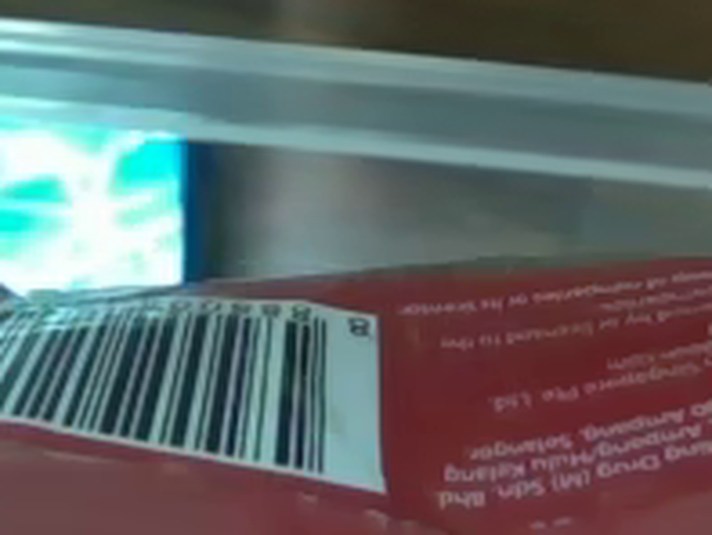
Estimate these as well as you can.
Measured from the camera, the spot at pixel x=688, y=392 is 0.065 meters away.
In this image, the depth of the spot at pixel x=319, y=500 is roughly 0.057 meters.
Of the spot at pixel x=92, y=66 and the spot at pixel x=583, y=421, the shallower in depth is the spot at pixel x=583, y=421.
